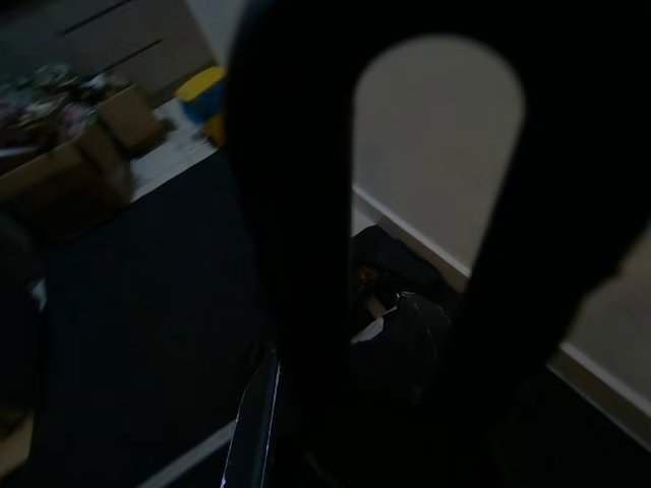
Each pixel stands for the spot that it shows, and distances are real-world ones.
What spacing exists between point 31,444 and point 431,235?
1055 mm

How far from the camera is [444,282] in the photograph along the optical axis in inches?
34.52

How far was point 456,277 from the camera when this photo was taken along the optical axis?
82.4 centimetres

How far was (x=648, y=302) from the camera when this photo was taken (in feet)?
1.503

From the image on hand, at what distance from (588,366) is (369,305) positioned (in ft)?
1.368

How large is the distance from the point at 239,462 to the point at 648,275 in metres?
0.516

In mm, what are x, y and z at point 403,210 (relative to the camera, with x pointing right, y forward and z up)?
(174, 904, 60)

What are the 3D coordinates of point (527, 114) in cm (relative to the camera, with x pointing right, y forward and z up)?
(3.8, 7.8, 2.3)

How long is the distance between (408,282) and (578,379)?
35.3 cm

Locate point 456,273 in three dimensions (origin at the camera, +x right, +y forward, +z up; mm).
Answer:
(262, 817, -71)

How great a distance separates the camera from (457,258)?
31.72 inches

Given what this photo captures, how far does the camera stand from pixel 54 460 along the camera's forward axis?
937 mm

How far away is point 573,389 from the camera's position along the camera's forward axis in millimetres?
670

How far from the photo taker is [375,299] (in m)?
0.909

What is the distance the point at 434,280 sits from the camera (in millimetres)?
868

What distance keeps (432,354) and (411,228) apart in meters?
0.854

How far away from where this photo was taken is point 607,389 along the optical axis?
0.597 m

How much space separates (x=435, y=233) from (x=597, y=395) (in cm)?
37.4
